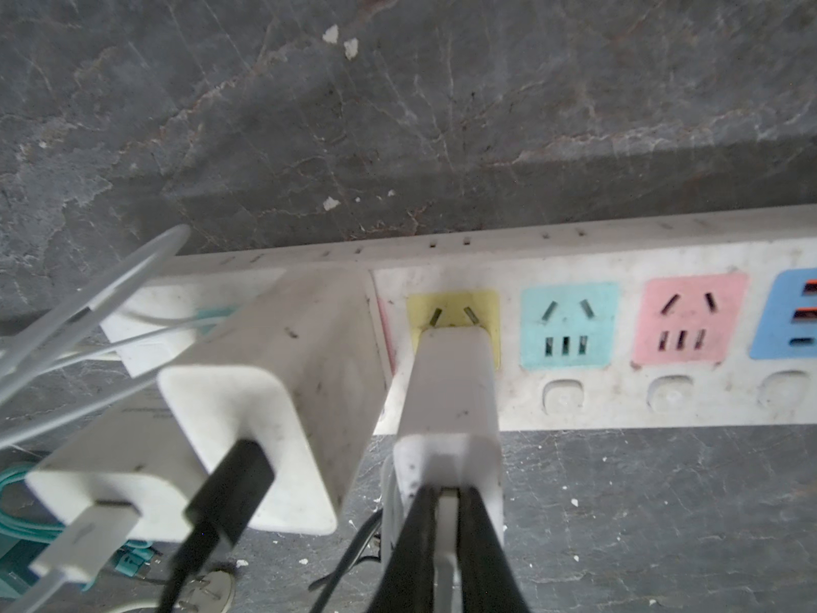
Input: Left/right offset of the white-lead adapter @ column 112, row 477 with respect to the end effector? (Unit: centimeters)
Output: 8.3 cm to the left.
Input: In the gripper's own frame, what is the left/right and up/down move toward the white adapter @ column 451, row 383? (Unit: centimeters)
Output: 0.1 cm to the left and 2.6 cm up.
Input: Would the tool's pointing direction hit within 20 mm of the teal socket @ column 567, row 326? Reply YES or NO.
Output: NO.
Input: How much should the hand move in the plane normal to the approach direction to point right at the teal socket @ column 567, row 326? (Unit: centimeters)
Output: 4.1 cm to the right and 2.6 cm up.
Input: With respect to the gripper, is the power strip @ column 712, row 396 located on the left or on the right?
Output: Right.
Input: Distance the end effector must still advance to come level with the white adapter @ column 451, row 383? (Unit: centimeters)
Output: Approx. 1.6 cm.
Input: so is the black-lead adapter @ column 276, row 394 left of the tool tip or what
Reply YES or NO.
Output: YES.
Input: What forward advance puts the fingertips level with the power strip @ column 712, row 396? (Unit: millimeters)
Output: Approx. 46 mm.
